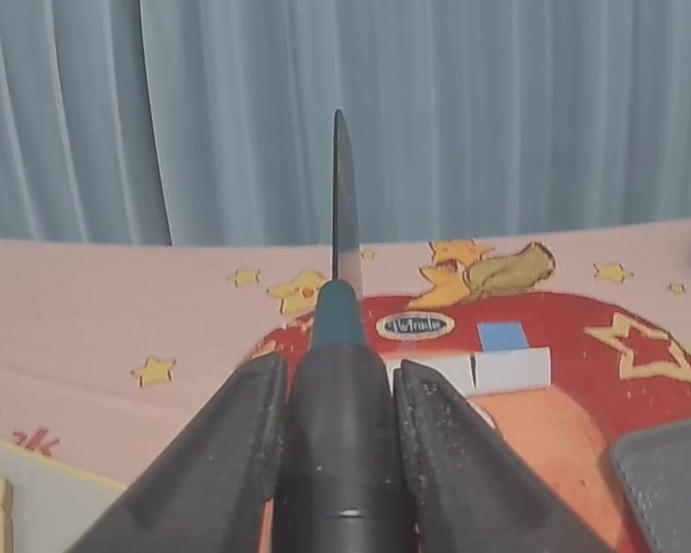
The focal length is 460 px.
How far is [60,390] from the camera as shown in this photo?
345 mm

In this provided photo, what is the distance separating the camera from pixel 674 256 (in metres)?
0.446

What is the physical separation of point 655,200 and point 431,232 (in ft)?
1.815

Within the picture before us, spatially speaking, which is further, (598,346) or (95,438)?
(598,346)

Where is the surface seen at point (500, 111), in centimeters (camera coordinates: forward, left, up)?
(89.9, -33.4, 33.5)

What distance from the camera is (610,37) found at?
790mm

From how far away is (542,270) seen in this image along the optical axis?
18.31 inches

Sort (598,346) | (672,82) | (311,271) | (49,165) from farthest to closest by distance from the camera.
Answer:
(49,165), (672,82), (311,271), (598,346)

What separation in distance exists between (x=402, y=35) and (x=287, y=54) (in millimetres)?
262

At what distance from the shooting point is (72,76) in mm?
931

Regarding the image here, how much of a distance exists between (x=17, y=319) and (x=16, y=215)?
1022 millimetres

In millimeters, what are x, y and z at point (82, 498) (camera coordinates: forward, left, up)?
(261, 156, -145)

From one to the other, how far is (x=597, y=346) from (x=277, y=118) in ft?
2.706

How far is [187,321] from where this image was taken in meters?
0.436

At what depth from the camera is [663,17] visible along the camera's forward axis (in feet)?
2.470

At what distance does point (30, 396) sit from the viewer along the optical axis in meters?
0.337

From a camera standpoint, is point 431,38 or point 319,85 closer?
point 431,38
